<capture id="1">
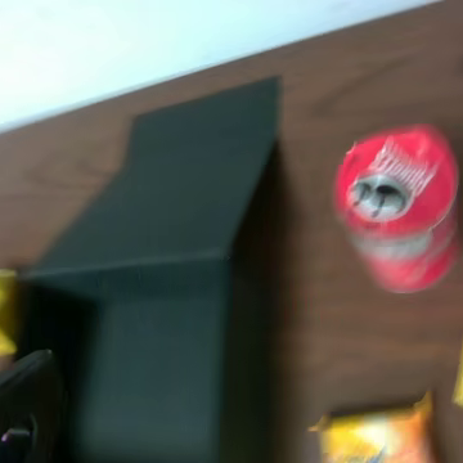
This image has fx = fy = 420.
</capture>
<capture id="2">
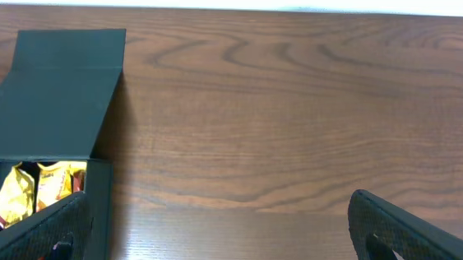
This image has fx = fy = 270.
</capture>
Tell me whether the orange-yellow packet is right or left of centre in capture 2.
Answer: Left
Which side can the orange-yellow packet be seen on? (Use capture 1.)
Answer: Right
